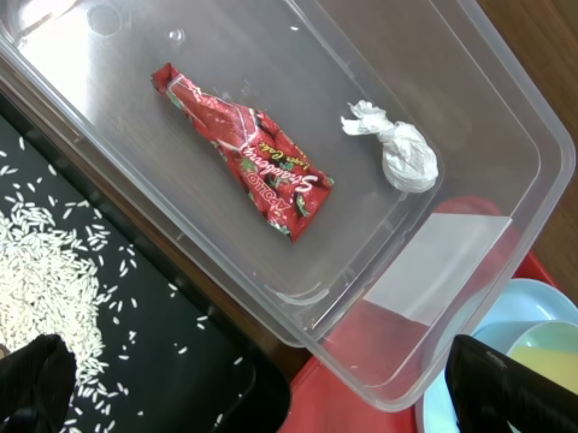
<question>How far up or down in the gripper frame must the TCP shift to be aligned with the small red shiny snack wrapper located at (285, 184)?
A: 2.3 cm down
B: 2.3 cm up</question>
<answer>A</answer>
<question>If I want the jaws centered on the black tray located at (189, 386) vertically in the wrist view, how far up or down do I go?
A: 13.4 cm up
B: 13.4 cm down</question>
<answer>B</answer>
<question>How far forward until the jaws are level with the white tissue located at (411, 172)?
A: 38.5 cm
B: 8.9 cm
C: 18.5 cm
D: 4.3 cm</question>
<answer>C</answer>
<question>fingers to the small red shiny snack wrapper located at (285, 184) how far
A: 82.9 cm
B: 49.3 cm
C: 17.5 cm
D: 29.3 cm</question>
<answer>C</answer>
